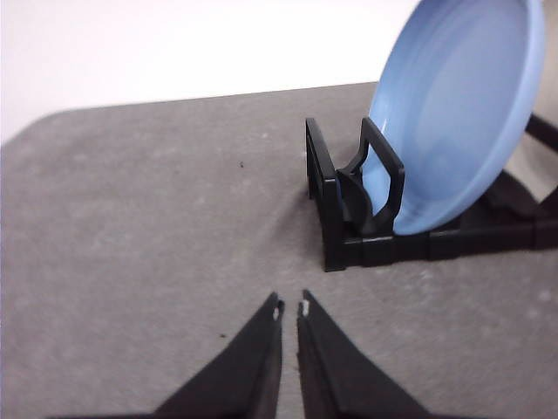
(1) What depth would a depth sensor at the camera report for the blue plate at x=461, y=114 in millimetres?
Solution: 288
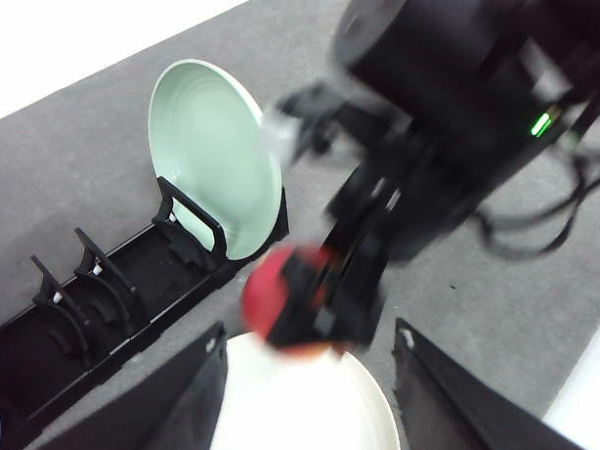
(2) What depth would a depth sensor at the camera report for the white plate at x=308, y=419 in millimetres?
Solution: 390
